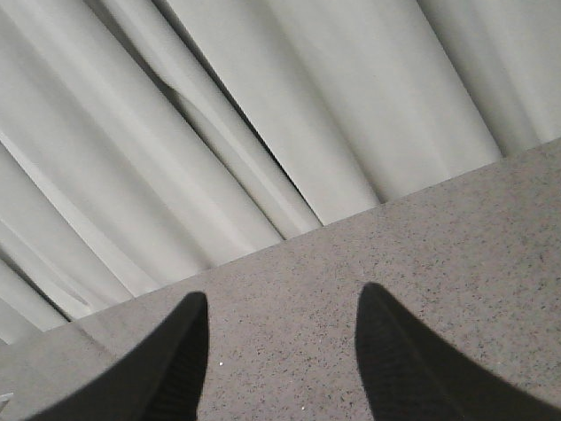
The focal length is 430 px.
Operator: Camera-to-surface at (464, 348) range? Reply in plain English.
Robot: The camera is separated from the surface at (464, 348) by 36 cm.
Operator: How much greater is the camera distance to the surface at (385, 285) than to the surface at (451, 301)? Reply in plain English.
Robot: Relative to the surface at (451, 301), the surface at (385, 285) is further back by 7 cm.
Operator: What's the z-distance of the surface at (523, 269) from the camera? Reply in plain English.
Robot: As far as I can tell, the surface at (523, 269) is 39 cm from the camera.
